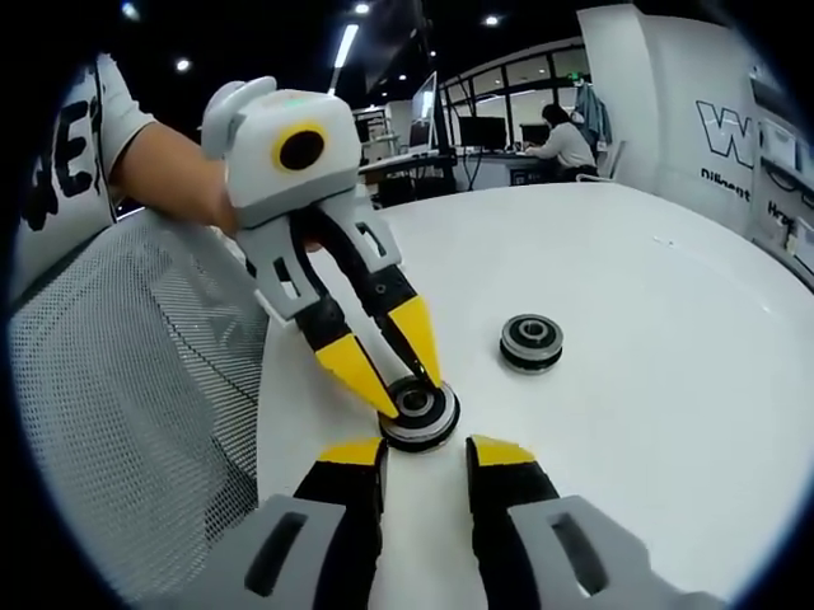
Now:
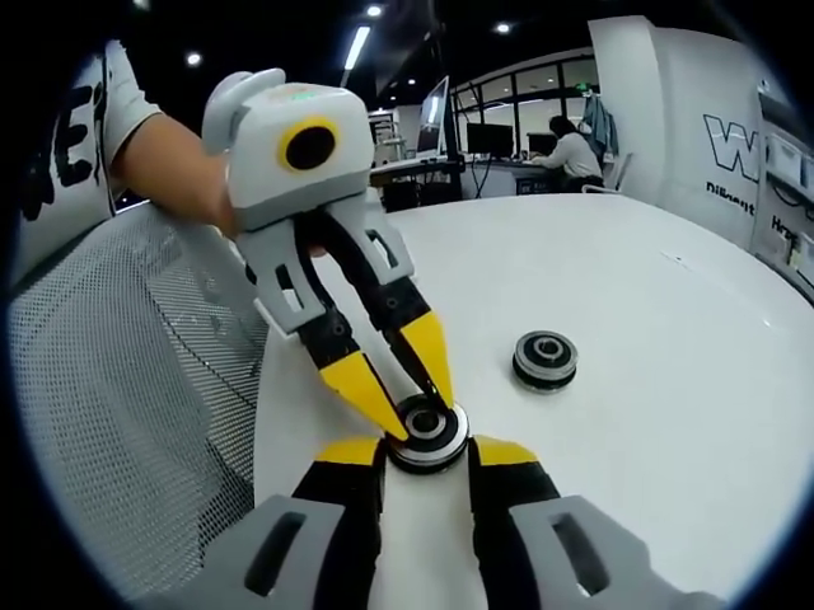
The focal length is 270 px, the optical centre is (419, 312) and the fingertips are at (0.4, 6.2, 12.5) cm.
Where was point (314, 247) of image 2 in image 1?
[310, 242]
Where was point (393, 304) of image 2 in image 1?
[382, 289]
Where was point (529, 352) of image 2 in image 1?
[515, 334]
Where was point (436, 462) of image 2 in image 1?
[426, 438]
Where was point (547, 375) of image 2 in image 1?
[533, 356]
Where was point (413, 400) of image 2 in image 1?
[404, 382]
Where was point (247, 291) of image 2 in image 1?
[248, 286]
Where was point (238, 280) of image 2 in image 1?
[239, 277]
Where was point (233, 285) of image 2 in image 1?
[234, 283]
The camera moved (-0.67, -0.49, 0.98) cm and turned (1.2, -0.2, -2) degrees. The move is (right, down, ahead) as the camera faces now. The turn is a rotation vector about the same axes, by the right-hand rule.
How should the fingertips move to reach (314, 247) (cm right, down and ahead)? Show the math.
Match in image 1: (310, 242)
Lens distortion: small
Without the rotation = (310, 242) rotated by (-1.2, 0.2, 2) degrees = (314, 244)
Parallax in y = 244 - 247 = -3 px, too small to triangulate
Depth by eye: about 15.8 cm
Right of the camera: about -6.6 cm
Down from the camera: about -4.1 cm
From the fingertips = (right, down, depth) - fingertips = (-6.6, -4.1, 15.8) - (0.4, 6.2, 12.5) = (-7.0, -10.3, 3.3) cm
Between the fingers? no
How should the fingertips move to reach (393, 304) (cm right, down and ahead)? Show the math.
Match in image 1: (382, 289)
Lens distortion: too large to triangulate
Depth by eye: about 13.2 cm
Right of the camera = (x - centre x) * depth / focal length = (393 - 419) * 13.2 / 270 = -1.3 cm
Down from the camera = (y - centre y) * depth / focal length = (304 - 312) * 13.2 / 270 = -0.4 cm
From the fingertips = (right, down, depth) - fingertips = (-1.3, -0.4, 13.2) - (0.4, 6.2, 12.5) = (-1.7, -6.6, 0.7) cm
Between the fingers? no
